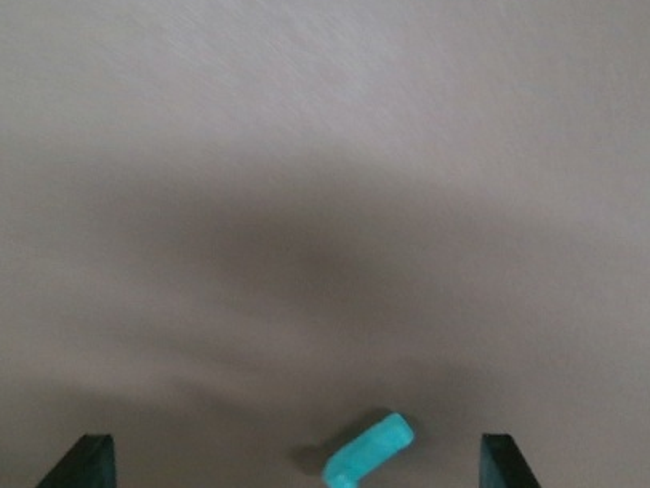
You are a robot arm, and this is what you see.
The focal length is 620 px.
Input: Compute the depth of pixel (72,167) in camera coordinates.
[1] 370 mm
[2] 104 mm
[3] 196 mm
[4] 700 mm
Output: [3] 196 mm
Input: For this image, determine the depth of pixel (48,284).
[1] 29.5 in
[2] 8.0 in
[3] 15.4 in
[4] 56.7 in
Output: [2] 8.0 in
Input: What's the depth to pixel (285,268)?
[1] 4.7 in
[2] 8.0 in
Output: [2] 8.0 in
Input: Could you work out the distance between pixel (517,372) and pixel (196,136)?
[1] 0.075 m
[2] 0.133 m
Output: [2] 0.133 m
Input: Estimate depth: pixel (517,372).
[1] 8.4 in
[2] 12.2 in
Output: [1] 8.4 in
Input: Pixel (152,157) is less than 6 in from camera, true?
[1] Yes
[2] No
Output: [2] No
